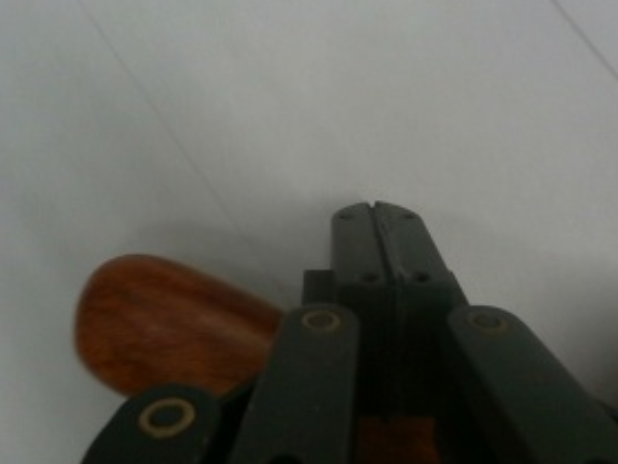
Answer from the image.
1. How far does the camera sit from the point at column 94, row 39?
124 mm
2. How far does the camera sit from the point at column 134, row 159?
122 mm
3. Give the 3D distance separating the point at column 483, row 264 and the point at column 72, row 170.
103 mm
4. Depth estimate for the point at column 483, row 264, please.
111 mm
5. Which is nearer to the camera, would you say: the point at column 76, row 331 or the point at column 199, row 27?
the point at column 76, row 331
6. At what distance from the camera does the point at column 72, row 170 appear?
124 mm
7. Is the separation between the point at column 188, row 204 and the camera under 56 mm?
no
8. What's the distance between the point at column 134, row 159 and the point at column 199, row 27?
37 mm
